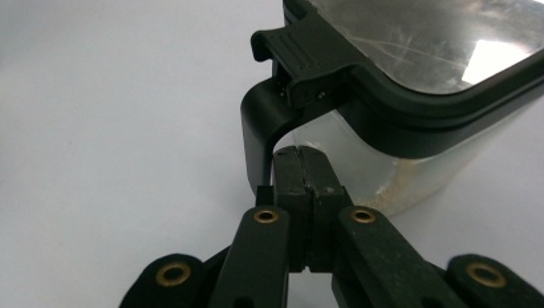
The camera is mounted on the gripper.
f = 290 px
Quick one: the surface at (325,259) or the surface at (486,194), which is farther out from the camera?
The surface at (486,194).

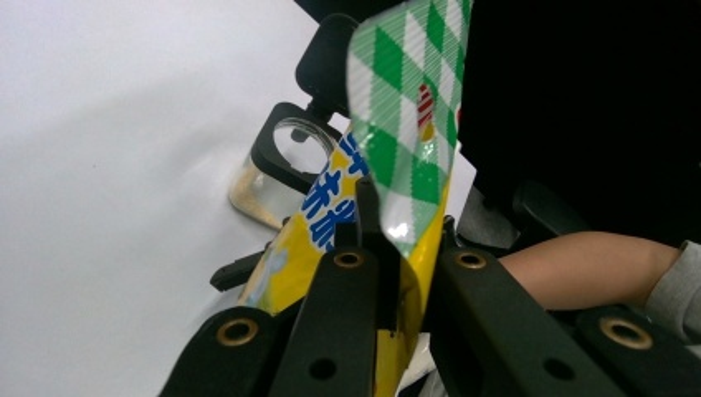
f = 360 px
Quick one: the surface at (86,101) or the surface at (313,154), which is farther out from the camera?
The surface at (313,154).

